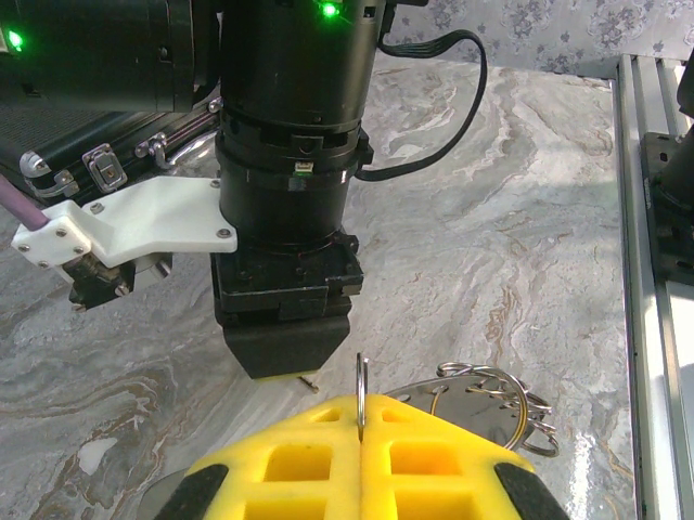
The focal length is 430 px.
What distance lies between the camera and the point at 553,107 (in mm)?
488

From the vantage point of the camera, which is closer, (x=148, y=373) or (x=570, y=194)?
(x=148, y=373)

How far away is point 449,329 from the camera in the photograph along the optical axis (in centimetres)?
29.5

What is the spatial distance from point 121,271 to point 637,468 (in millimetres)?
282

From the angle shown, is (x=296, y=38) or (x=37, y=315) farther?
(x=37, y=315)

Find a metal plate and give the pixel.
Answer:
(493, 399)

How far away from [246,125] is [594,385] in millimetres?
254

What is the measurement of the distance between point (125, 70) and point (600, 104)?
525 millimetres

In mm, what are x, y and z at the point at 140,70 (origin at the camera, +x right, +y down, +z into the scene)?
(-62, -56, 124)

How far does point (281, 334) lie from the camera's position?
0.642 ft

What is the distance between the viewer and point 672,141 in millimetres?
428

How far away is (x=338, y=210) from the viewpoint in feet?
0.618

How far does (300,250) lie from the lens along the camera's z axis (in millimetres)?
187

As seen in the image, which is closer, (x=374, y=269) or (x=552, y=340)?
(x=552, y=340)

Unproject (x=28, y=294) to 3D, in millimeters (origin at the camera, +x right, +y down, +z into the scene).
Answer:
(-253, 26, 329)

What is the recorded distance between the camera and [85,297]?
17.5 centimetres

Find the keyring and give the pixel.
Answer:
(361, 389)

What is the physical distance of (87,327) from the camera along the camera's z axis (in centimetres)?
30.6

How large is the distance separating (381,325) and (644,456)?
17.0 cm
